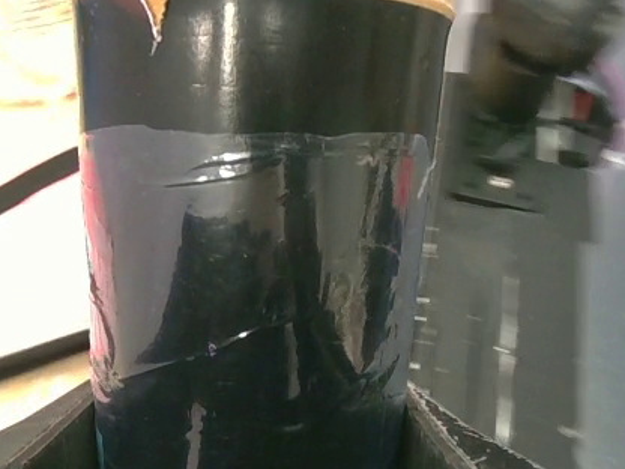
Measured at the fingertips, my distance to the black tube at x=262, y=119 is 8.4 cm.
